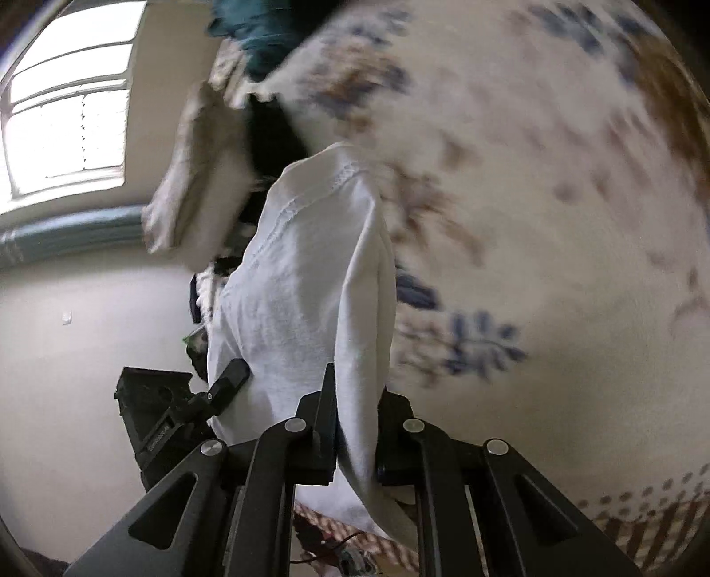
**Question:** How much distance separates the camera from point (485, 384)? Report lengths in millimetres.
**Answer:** approximately 180 millimetres

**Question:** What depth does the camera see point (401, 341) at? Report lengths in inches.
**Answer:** approximately 9.4 inches

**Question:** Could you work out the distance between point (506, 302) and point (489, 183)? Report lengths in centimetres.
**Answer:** approximately 8.3 centimetres

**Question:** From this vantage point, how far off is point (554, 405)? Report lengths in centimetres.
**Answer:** approximately 13.8 centimetres

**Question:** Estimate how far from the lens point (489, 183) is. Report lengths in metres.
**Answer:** approximately 0.159 metres

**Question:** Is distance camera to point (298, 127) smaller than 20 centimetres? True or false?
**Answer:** false

